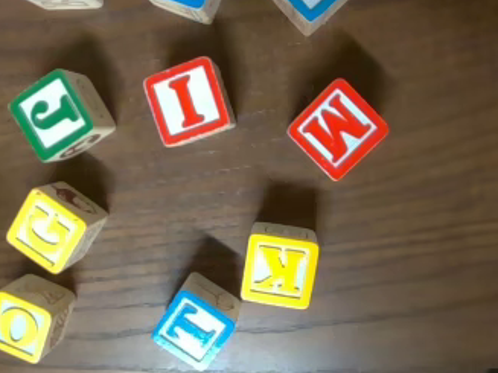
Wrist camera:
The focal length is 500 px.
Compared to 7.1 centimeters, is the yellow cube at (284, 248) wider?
no
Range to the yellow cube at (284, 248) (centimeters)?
about 21.1 centimeters
